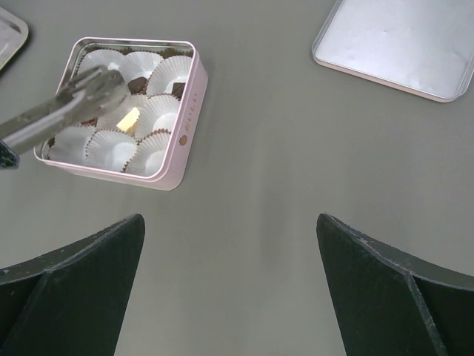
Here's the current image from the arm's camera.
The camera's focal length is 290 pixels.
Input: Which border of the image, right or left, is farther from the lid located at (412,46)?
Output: left
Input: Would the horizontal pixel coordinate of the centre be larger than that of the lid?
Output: no
